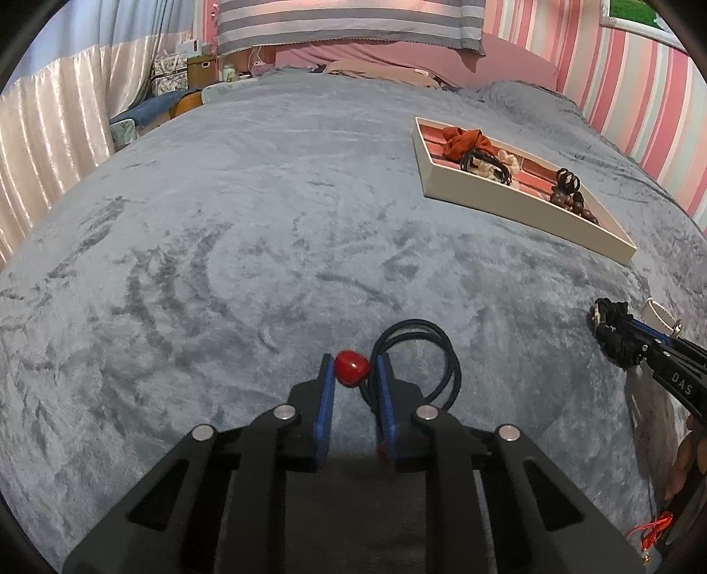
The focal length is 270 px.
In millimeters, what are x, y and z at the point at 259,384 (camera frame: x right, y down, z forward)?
(-44, 44, 115)

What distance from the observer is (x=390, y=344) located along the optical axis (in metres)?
0.135

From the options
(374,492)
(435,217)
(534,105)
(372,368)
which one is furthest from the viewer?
(534,105)

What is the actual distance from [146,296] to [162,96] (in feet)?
6.060

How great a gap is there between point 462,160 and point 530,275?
0.177m

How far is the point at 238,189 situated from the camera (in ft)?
0.739

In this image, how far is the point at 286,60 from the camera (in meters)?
1.265

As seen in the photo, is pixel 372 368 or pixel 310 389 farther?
pixel 372 368

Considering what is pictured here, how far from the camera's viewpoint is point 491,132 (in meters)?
0.558

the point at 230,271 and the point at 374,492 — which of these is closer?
the point at 374,492

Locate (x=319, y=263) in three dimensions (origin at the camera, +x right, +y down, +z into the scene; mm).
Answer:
(-22, -16, 169)

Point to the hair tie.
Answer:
(416,357)

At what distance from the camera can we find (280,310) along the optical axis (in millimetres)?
144

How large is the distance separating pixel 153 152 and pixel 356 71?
4.346 ft

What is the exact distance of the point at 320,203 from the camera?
0.709 ft

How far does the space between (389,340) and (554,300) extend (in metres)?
0.139

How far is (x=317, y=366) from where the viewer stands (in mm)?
125

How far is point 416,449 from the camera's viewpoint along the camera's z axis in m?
0.065
